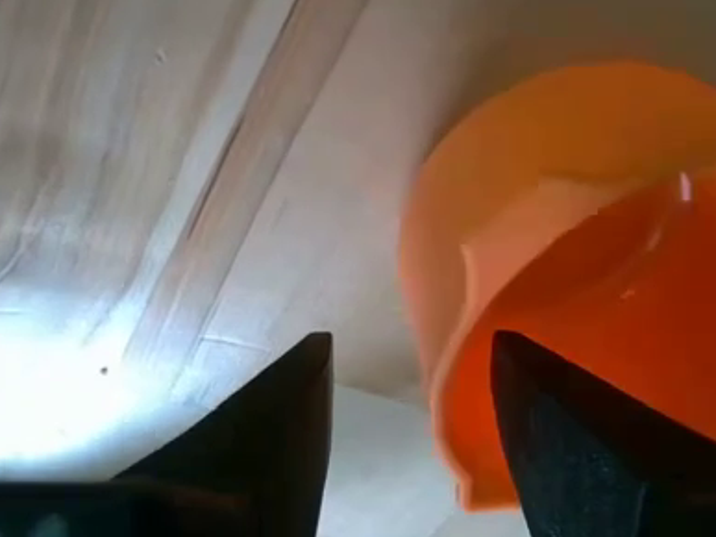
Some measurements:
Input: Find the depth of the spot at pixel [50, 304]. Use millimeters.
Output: 141 millimeters.
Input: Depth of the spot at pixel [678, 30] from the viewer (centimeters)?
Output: 12.2 centimeters.
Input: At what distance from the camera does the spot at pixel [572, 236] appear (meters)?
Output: 0.146 meters.
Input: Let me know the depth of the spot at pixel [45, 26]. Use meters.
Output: 0.105 meters.
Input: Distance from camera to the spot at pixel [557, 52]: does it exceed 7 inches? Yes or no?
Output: No.
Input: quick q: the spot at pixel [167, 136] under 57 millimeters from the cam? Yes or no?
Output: No.
